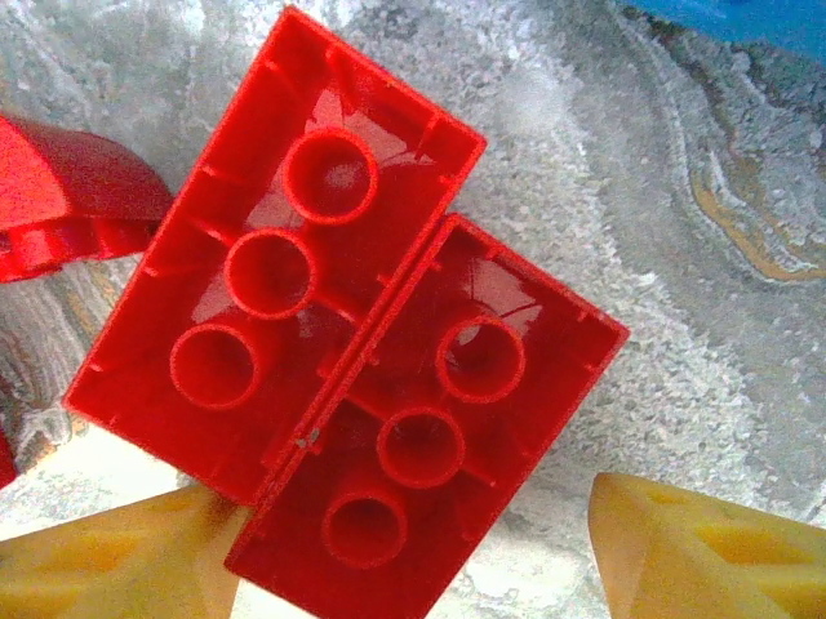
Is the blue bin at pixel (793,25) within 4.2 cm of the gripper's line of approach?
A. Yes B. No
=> B
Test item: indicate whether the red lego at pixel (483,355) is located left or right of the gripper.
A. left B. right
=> B
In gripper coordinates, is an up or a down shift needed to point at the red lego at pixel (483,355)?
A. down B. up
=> B
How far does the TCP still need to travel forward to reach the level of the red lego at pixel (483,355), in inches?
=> 0.3 in.
